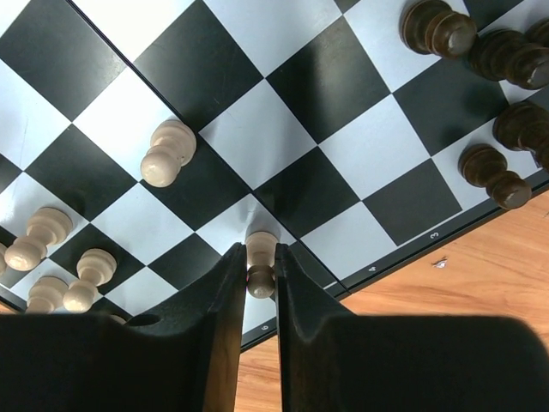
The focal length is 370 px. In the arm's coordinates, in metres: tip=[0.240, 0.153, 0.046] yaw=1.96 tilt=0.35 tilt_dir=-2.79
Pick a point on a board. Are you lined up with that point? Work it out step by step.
Board: pixel (335, 119)
Spot straight below the gripper: (260, 252)
Error right in the picture ~ 0.028 m
Error up in the picture ~ 0.051 m
Picture right, in the arm's axes = (cos(yaw), sin(yaw)) = (cos(1.96), sin(1.96)) = (-0.379, 0.925)
Picture up, in the arm's axes = (-sin(yaw), cos(yaw)) = (-0.925, -0.379)
Move = error right * picture right + error up * picture up = 0.028 * (-0.379, 0.925) + 0.051 * (-0.925, -0.379) = (-0.058, 0.007) m
New position = tip + move = (0.240, 0.153) + (-0.058, 0.007) = (0.182, 0.160) m
Length of the move = sqrt((-0.058)**2 + 0.007**2) = 0.058 m
Lined up (within 0.02 m)? 0.058 >= 0.02, so no
